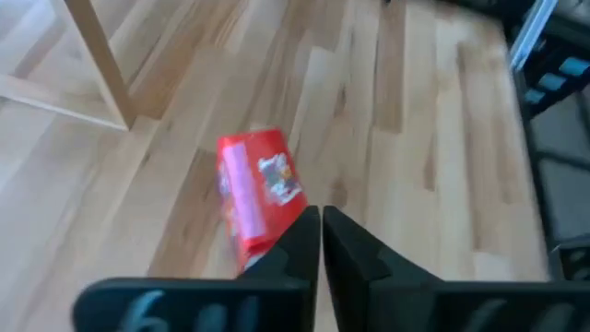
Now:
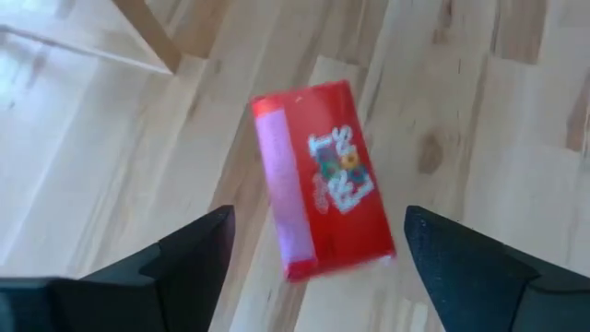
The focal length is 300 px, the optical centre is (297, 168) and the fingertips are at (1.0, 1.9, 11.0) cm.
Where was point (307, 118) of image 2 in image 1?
[258, 148]
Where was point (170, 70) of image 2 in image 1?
[127, 127]
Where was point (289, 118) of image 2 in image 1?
[247, 148]
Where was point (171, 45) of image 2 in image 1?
[130, 105]
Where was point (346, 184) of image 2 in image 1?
[284, 187]
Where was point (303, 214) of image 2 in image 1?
[257, 206]
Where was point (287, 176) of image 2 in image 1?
[245, 183]
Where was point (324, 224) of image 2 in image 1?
[272, 211]
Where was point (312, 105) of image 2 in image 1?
[260, 141]
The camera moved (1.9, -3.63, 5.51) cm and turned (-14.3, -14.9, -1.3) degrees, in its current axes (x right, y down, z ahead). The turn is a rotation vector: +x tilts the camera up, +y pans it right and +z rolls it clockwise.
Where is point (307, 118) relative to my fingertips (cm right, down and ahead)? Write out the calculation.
In image 1: (258, 148)
Lens distortion: small
Without the rotation = (258, 148) rotated by (14.3, 14.9, 1.3) degrees = (338, 69)
Parallax in y = 69 − 118 = -49 px
Pixels from centre = 69 − 168 = -99 px
Depth = (focal length × move down − pixels from centre × move ahead) ÷ parallax = (300 × (-3.63) − (-99) × 5.51) ÷ (-49) = (-1089 − (-545.49)) ÷ (-49) = -543.51 ÷ (-49) = 11.1 cm
Right of the camera = (x − centre x) × depth ÷ focal length = (307 − 297) × 11.1 ÷ 300 = 0.4 cm
Down from the camera = (y − centre y) × depth ÷ focal length = (118 − 168) × 11.1 ÷ 300 = -1.9 cm
Offset = (right, down, depth) − fingertips = (0.4, -1.9, 11.1) − (1.0, 1.9, 11.0) = (-0.6, -3.8, 0.1) cm
Between the fingers? no
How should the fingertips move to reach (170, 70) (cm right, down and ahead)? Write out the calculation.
In image 1: (127, 127)
Lens distortion: small
Without the rotation = (127, 127) rotated by (14.3, 14.9, 1.3) degrees = (213, 52)
Parallax in x = 213 − 170 = 43 px
Pixels from centre = 213 − 297 = -84 px
Depth = (focal length × move right − pixels from centre × move ahead) ÷ parallax = (300 × 1.9 − (-84) × 5.51) ÷ 43 = (570 − (-462.84)) ÷ 43 = 1032.84 ÷ 43 = 24.0 cm
Right of the camera ≈ -10.3 cm
Down from the camera ≈ -7.9 cm
Offset = (right, down, depth) − fingertips = (-10.3, -7.9, 24.0) − (1.0, 1.9, 11.0) = (-11.3, -9.8, 13.0) cm
Between the fingers? no
